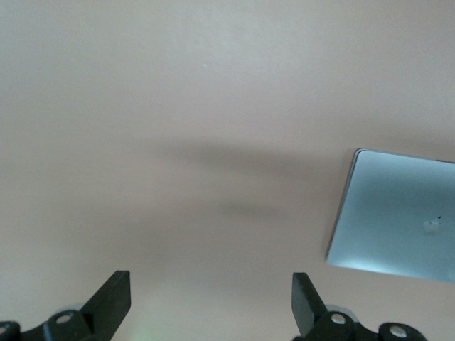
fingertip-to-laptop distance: 41.0 cm
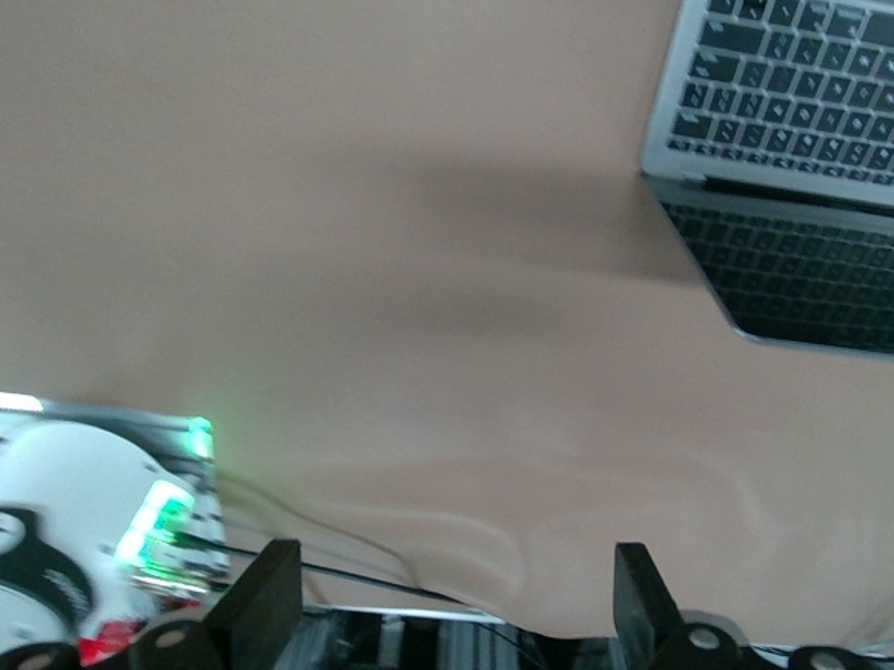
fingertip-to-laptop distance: 38.2 cm
